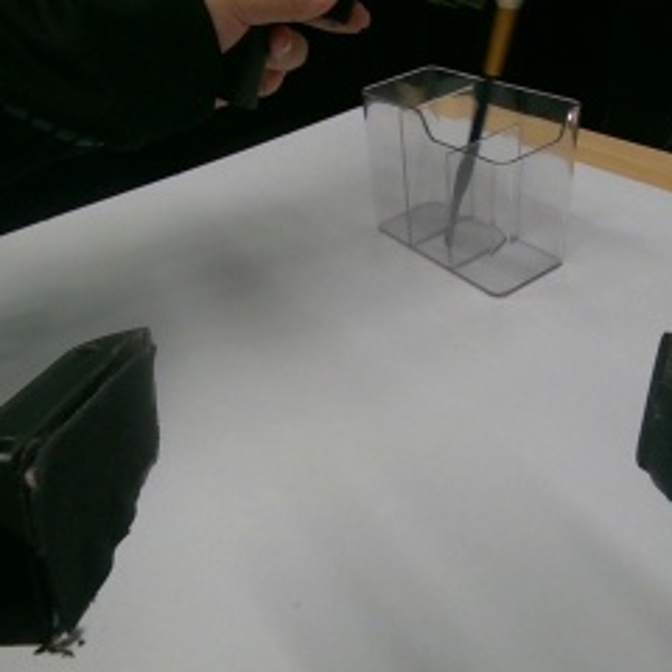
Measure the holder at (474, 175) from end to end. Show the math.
True size ≈ 12.0 cm
Edge pixels: (452, 271), (476, 76)
Size in the image = √((476 − 452)² + (271 − 76)²) = 196 px
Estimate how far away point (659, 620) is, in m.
0.210
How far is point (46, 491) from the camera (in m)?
0.064
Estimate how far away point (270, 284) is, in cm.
40.9
